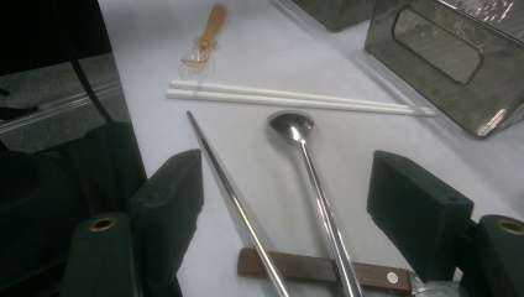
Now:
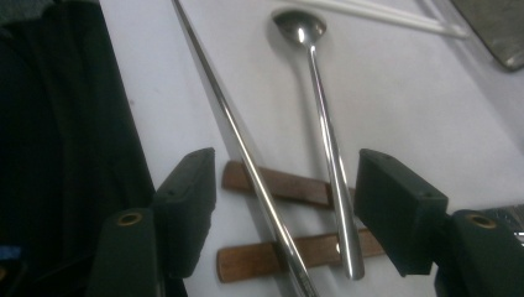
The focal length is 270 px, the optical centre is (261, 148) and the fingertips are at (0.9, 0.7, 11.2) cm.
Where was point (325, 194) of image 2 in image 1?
[332, 271]
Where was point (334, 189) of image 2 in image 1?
[339, 266]
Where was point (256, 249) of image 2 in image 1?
out of view
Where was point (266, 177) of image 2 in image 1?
[275, 260]
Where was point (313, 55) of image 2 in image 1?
[304, 146]
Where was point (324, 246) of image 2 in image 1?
out of view
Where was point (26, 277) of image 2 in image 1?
out of view
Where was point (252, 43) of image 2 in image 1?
[255, 144]
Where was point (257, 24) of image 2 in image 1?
[257, 128]
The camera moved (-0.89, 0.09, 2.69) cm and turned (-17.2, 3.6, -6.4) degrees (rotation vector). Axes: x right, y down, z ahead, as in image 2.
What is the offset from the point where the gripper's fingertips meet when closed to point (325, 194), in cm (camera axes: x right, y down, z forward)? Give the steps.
Same point in image 1: (332, 271)
Lens distortion: small
Corrected for the turn = (332, 271) rotated by (17.2, -3.6, 6.4) degrees = (300, 187)
Shift in x = 300 - 325 = -25 px
Pixels from centre = 300 - 261 = 39 px
Depth = (focal length * move right - pixels from centre * move ahead) / shift = (270 * (-0.89) - 39 * 2.69) / (-25) = (-240.3 - 104.91) / (-25) = -345.21 / (-25) = 13.8 cm
Right of the camera = (x - centre x) * depth / focal length = (325 - 261) * 13.8 / 270 = 3.3 cm
Down from the camera = (y - centre y) * depth / focal length = (194 - 148) * 13.8 / 270 = 2.4 cm
Offset = (right, down, depth) - fingertips = (3.3, 2.4, 13.8) - (0.9, 0.7, 11.2) = (2.4, 1.7, 2.6) cm
Would the fingertips close on that exact spot? no
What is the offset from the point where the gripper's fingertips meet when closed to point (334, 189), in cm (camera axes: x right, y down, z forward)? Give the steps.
Same point in image 1: (339, 266)
Lens distortion: small
Corrected for the turn = (339, 266) rotated by (17.2, -3.6, 6.4) degrees = (307, 184)
Shift in x = 307 - 334 = -27 px
Pixels from centre = 307 - 261 = 46 px
Depth = (focal length * move right - pixels from centre * move ahead) / shift = (270 * (-0.89) - 46 * 2.69) / (-27) = (-240.3 - 123.74) / (-27) = -364.04 / (-27) = 13.5 cm
Right of the camera = (x - centre x) * depth / focal length = (334 - 261) * 13.5 / 270 = 3.6 cm
Down from the camera = (y - centre y) * depth / focal length = (189 - 148) * 13.5 / 270 = 2.0 cm
Offset = (right, down, depth) - fingertips = (3.6, 2.0, 13.5) - (0.9, 0.7, 11.2) = (2.7, 1.3, 2.3) cm
Would the fingertips close on that exact spot? no
